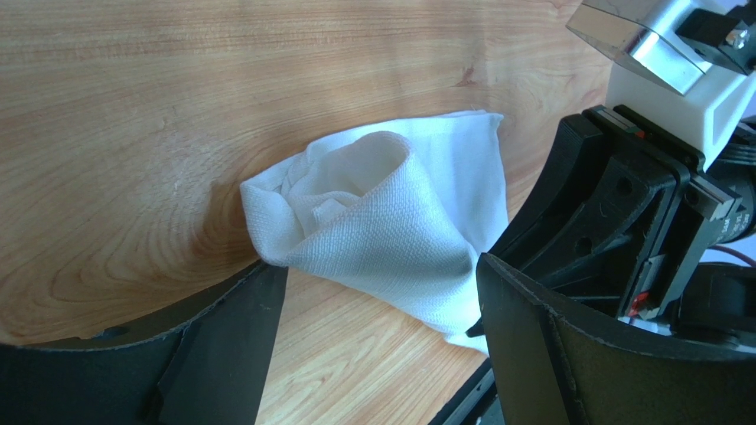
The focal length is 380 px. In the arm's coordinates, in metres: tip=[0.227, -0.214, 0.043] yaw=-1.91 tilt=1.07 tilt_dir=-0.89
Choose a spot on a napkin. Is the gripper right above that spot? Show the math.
Napkin: at (382, 212)
Spot straight below the gripper: (381, 264)
Error right in the picture ≈ -0.017 m
Error up in the picture ≈ 0.021 m
Picture right, in the arm's axes = (cos(yaw), sin(yaw)) = (cos(-1.91), sin(-1.91)) = (-0.333, -0.943)
Picture up, in the arm's axes = (-sin(yaw), cos(yaw)) = (0.943, -0.333)
Move = error right × picture right + error up × picture up = -0.017 × (-0.333, -0.943) + 0.021 × (0.943, -0.333) = (0.025, 0.009) m
Target = tip + move = (0.227, -0.214) + (0.025, 0.009) = (0.252, -0.205) m
Length of the move = √(0.025² + 0.009²) = 0.027 m
Lined up (within 0.02 m)? 0.027 ≥ 0.02, so no
